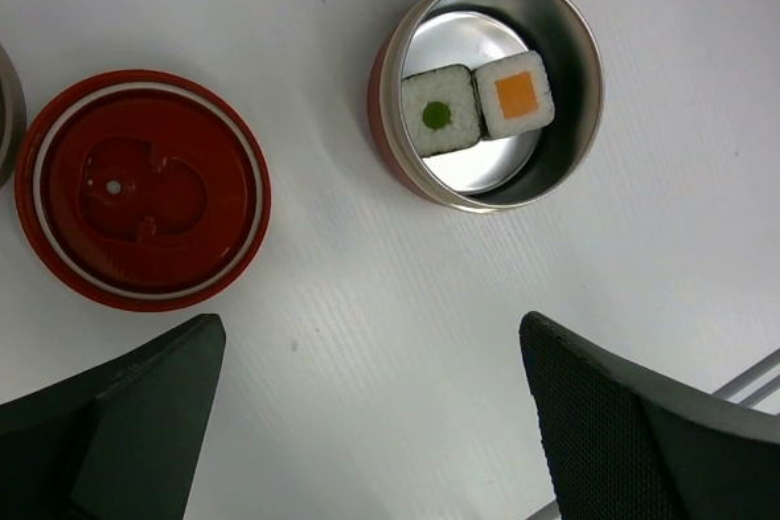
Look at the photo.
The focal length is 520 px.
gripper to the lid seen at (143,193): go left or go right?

Left

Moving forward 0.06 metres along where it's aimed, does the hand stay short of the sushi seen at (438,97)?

Yes

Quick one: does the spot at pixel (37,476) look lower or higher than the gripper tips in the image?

Lower

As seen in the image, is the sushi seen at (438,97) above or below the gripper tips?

Above

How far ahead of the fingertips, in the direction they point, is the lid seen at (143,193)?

11.0 centimetres

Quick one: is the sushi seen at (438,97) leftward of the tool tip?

No

